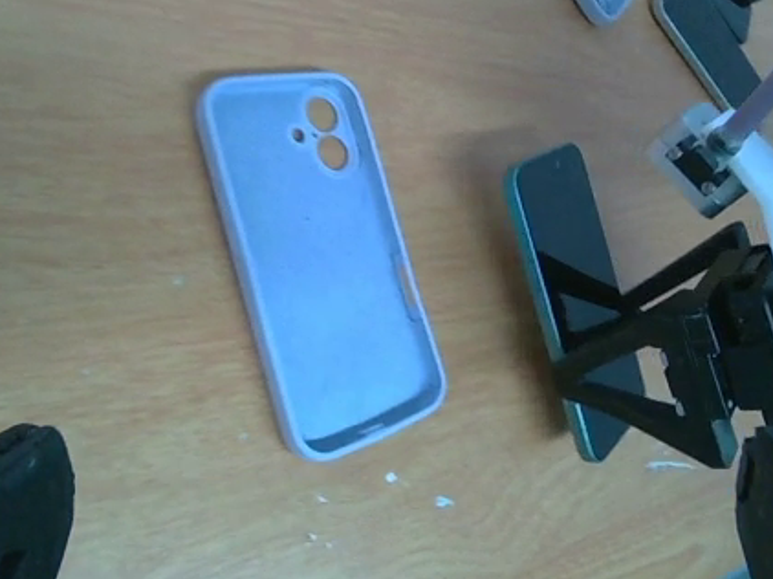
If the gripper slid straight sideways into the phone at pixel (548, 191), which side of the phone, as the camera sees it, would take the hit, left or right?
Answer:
left
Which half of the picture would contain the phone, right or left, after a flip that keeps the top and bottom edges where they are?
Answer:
left
